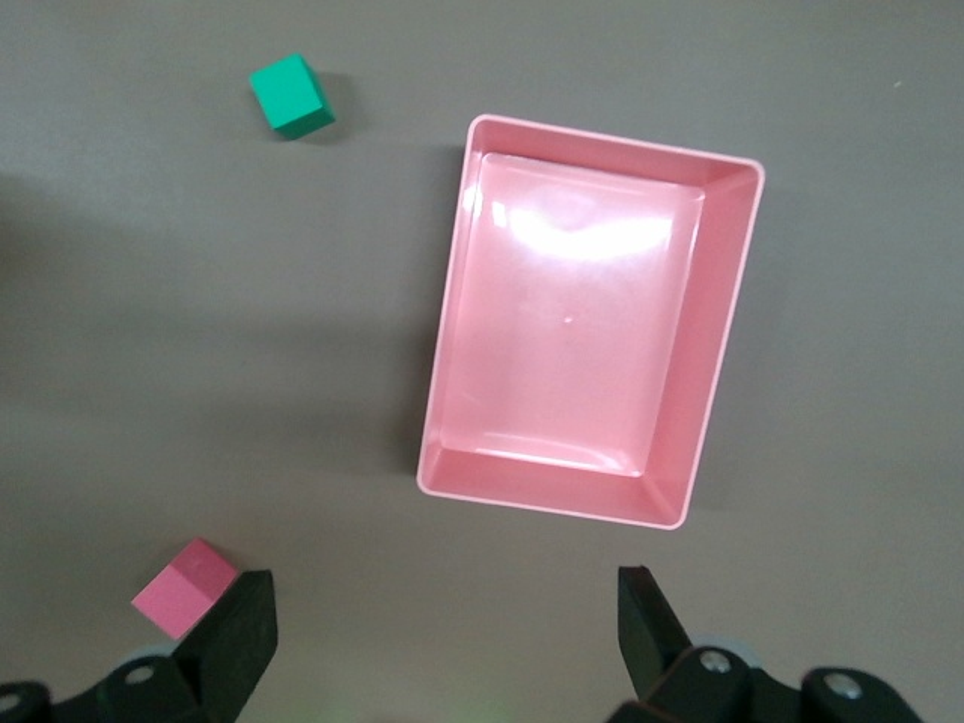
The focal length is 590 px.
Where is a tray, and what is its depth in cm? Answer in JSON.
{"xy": [589, 332], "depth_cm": 58.5}
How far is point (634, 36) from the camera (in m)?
0.533
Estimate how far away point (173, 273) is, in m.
0.574
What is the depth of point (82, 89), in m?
0.542
